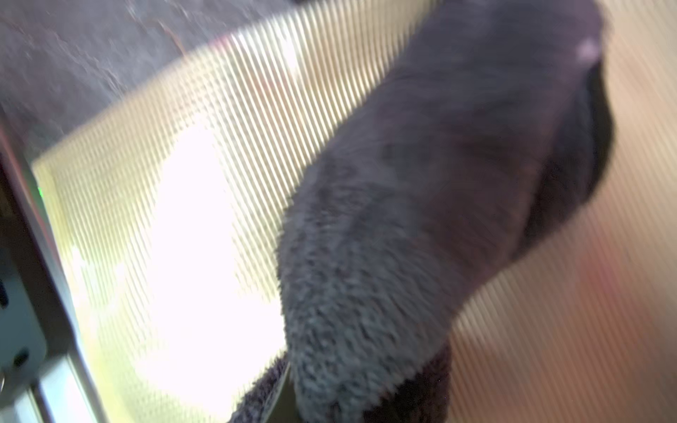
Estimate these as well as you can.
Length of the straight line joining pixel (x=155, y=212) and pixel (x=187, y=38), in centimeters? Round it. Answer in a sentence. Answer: That's roughly 9 cm.
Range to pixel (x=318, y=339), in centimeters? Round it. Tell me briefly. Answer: About 7 cm from the camera.
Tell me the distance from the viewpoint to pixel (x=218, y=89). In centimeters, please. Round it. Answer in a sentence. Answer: Its depth is about 10 cm.
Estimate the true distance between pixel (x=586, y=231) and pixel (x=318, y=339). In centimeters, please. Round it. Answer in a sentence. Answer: That's roughly 11 cm.
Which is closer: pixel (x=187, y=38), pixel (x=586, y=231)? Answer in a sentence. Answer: Pixel (x=586, y=231) is the nearer one.
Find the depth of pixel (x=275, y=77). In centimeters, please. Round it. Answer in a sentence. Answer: The depth is 10 cm.
